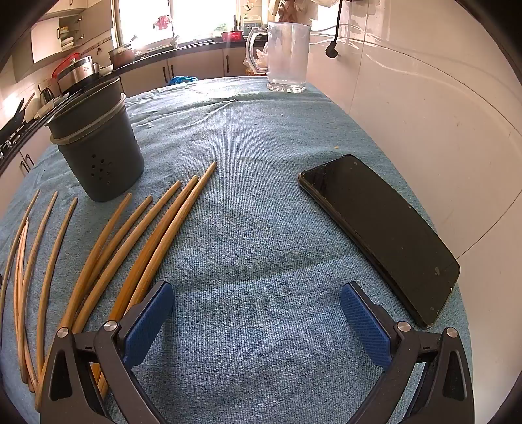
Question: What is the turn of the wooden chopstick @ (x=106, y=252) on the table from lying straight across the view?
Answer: 70°

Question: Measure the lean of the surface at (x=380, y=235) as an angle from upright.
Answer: 87°

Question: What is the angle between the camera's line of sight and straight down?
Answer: 39°

